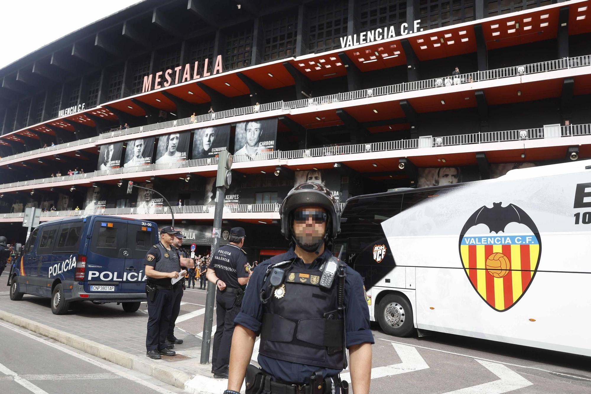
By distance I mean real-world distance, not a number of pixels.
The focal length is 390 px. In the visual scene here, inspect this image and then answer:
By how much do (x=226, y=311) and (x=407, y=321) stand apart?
231 inches

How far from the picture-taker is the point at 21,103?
55.6m

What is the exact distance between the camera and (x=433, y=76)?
25.0 m

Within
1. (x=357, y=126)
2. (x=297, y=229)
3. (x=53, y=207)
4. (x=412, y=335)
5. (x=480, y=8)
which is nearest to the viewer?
(x=297, y=229)

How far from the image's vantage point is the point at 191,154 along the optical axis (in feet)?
112

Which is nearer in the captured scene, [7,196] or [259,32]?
[259,32]

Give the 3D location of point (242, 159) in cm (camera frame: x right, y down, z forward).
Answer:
(-398, -278, 2920)

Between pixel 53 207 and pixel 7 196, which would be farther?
pixel 7 196

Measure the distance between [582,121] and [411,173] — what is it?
9.08 meters

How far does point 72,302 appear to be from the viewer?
10.8m

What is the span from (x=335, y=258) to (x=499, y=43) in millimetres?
25349

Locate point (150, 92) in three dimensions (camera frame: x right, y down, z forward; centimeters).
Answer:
(-1314, -943, 3550)

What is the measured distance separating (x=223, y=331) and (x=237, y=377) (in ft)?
11.8

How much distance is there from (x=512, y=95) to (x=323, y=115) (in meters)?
11.3

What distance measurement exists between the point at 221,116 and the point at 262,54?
6120mm

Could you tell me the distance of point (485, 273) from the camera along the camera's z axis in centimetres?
837

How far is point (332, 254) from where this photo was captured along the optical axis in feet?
7.36

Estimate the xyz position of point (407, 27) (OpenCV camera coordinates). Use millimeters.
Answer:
(7106, -10805, 24953)

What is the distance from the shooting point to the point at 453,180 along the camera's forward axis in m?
23.4

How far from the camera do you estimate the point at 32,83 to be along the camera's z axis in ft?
167

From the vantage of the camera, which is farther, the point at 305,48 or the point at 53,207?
the point at 53,207

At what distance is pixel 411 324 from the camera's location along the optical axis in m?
9.59

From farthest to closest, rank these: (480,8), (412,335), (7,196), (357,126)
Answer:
1. (7,196)
2. (357,126)
3. (480,8)
4. (412,335)
